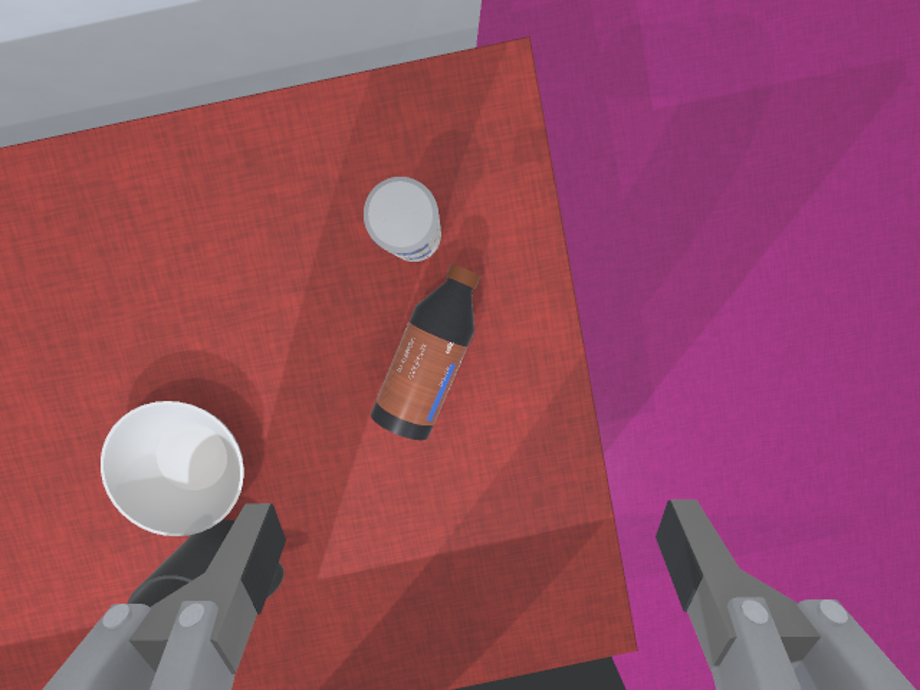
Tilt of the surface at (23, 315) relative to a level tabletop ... 0°
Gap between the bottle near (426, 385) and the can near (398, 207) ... 0.020m
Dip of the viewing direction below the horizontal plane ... 83°
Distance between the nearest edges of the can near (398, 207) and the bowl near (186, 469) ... 0.225m
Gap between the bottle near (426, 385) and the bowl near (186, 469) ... 0.127m
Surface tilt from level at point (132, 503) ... 62°
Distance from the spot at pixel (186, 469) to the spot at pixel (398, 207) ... 0.359m
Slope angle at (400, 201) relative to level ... 0°
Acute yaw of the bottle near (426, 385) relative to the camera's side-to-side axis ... 67°
